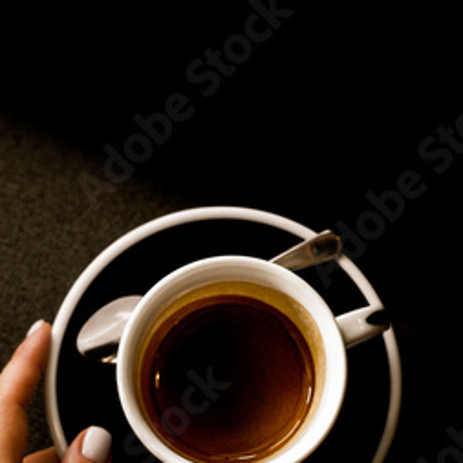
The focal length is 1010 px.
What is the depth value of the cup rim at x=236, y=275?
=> 39.0 cm.
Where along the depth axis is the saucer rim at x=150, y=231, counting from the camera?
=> 41.9 cm.
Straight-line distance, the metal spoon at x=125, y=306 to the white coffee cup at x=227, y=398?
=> 5.8 cm.
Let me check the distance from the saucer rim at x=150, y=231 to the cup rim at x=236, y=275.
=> 5.1 cm.
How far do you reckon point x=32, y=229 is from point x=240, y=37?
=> 14.7 cm.
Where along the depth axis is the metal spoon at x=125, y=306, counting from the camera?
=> 41.2 cm.
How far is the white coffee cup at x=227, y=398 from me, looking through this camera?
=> 42.8 cm.
